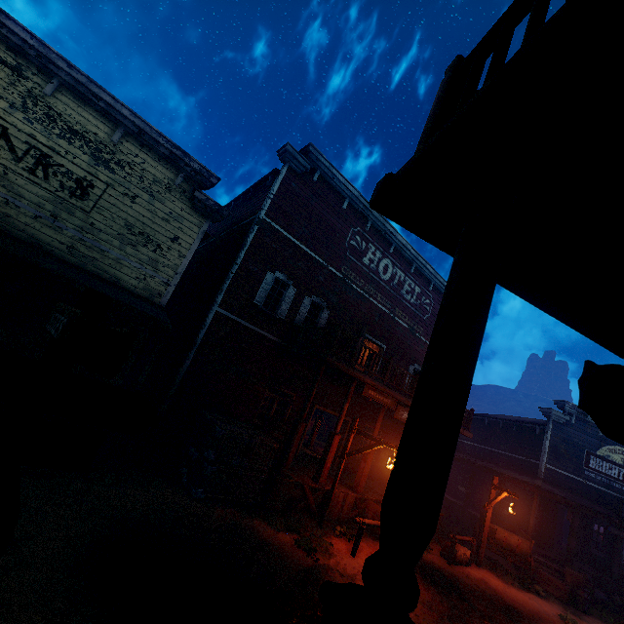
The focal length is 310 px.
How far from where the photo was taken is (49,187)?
825cm

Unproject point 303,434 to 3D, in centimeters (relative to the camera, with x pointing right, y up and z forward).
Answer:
(-35, -515, 1313)

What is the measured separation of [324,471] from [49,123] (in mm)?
12815

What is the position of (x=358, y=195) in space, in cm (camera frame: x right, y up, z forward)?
(217, 546, 1463)

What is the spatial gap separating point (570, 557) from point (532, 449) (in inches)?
202

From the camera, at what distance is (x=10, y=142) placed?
781 centimetres

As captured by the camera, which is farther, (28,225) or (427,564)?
(427,564)

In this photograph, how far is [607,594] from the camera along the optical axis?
14.7 meters

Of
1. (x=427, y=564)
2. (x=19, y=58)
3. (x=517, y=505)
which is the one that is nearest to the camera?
(x=19, y=58)

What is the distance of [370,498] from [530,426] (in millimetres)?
13923

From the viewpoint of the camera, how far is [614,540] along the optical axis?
1556 centimetres

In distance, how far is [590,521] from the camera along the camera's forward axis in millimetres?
17312

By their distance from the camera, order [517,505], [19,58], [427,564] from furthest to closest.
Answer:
[517,505] → [427,564] → [19,58]

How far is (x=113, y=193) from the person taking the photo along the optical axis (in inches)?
358

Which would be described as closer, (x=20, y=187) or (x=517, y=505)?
(x=20, y=187)

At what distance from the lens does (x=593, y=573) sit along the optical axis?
14750mm

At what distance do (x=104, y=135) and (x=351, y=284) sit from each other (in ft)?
34.3

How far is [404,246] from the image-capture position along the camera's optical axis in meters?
16.8

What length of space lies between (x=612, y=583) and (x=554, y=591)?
589 cm

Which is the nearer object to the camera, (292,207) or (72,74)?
(72,74)

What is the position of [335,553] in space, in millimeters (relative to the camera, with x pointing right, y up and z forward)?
(621, -6272, 8109)

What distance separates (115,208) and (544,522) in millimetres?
23540

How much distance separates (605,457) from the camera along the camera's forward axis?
1830 centimetres
